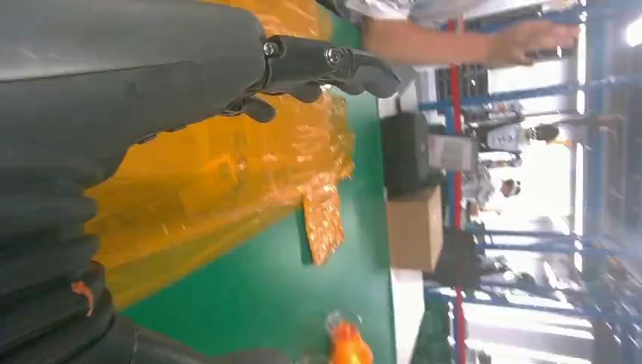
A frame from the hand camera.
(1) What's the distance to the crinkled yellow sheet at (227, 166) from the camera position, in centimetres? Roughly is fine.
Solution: Approximately 37 centimetres.
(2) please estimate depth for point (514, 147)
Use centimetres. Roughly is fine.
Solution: Roughly 309 centimetres.
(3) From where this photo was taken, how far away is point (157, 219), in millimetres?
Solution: 286 millimetres.
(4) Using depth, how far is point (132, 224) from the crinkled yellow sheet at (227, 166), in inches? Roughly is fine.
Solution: Somewhere around 5 inches.
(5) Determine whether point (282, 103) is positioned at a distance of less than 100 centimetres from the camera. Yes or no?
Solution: yes
